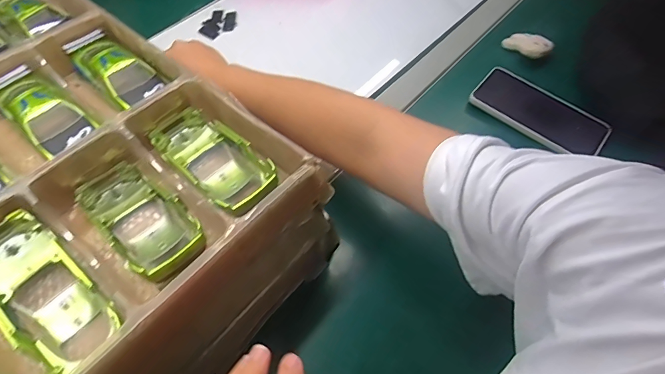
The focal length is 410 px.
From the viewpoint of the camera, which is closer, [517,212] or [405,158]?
[517,212]

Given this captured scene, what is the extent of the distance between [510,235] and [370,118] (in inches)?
6.27

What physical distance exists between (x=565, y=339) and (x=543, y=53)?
517 mm

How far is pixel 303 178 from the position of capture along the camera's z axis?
12.21 inches

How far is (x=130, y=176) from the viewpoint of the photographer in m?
0.354

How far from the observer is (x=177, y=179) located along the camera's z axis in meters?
0.327

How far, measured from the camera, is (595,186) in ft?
0.792

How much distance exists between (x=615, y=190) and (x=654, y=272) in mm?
51

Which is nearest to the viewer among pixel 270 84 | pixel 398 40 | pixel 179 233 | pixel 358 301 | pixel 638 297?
pixel 638 297

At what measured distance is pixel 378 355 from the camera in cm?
45.8

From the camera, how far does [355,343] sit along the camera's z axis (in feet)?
1.540

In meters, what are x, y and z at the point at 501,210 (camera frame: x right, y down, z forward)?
(0.117, 0.016, 0.283)

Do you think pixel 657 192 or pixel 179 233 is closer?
pixel 657 192

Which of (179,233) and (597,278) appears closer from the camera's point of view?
(597,278)

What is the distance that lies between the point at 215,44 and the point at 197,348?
46.5 cm

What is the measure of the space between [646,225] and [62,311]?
0.371 metres

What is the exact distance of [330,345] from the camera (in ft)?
1.552

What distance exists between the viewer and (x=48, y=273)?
306 millimetres

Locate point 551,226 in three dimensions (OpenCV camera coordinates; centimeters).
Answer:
(13.2, 2.4, 24.8)

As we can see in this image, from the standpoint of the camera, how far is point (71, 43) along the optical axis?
0.412 metres

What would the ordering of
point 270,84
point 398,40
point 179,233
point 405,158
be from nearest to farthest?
1. point 179,233
2. point 405,158
3. point 270,84
4. point 398,40

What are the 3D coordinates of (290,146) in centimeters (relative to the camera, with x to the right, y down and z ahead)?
(-3.3, -3.2, 32.5)

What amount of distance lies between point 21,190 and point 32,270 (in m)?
0.058
